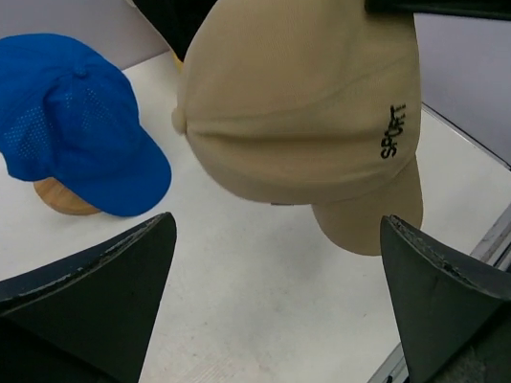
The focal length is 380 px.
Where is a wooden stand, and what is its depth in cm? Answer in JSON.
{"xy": [64, 197], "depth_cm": 55.2}
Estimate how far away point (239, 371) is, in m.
0.465
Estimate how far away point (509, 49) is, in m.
0.655
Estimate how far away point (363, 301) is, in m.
0.533
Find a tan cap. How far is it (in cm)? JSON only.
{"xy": [304, 97], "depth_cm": 18.5}
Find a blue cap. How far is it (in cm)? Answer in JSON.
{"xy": [69, 121], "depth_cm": 43.1}
